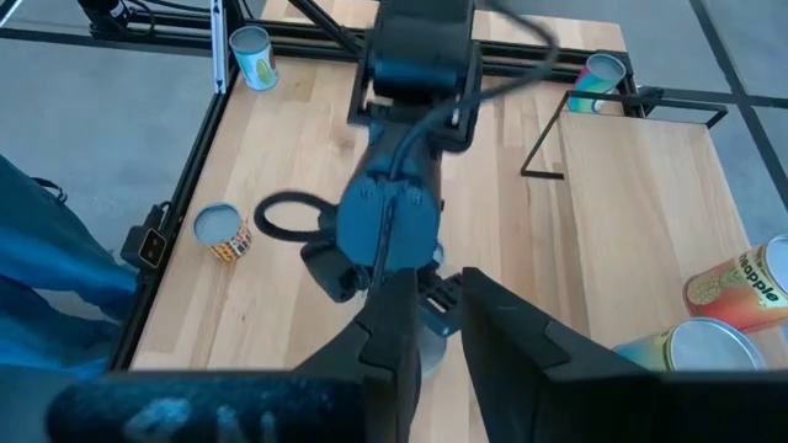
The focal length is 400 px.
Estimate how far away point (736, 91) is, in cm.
208.5
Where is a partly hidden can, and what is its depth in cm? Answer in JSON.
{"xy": [734, 293], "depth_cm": 35.2}
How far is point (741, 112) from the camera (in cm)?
198.7
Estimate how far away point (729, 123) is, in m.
1.944
